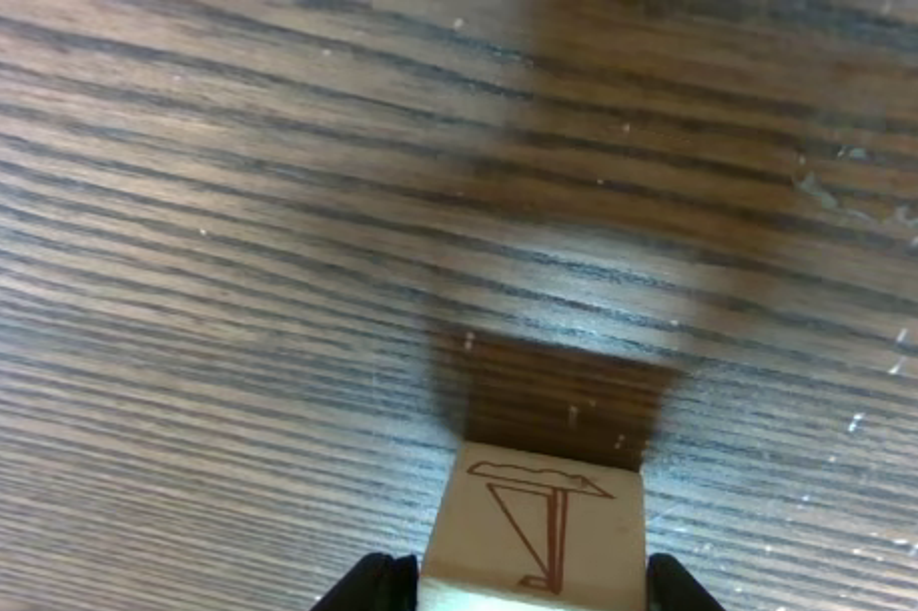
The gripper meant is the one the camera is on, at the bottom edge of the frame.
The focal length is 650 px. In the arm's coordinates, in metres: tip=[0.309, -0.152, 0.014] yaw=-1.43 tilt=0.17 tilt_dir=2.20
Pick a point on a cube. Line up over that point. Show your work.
Cube: pixel (530, 591)
Going straight down, the gripper lands at: (496, 592)
Gap right in the image ≈ 0.006 m
Gap up in the image ≈ 0.010 m
Image right, in the arm's axes = (cos(yaw), sin(yaw)) = (cos(-1.43), sin(-1.43)) = (0.140, -0.990)
Image up, in the arm's axes = (-sin(yaw), cos(yaw)) = (0.990, 0.140)
Move = gap right × image right + gap up × image up = 0.006 × (0.140, -0.990) + 0.010 × (0.990, 0.140) = (0.011, -0.005) m
New position = tip + move = (0.309, -0.152) + (0.011, -0.005) = (0.320, -0.157) m
Distance to move = √(0.011² + (-0.005)²) = 0.012 m
Lined up already (within 0.02 m)? 0.012 < 0.02, so yes
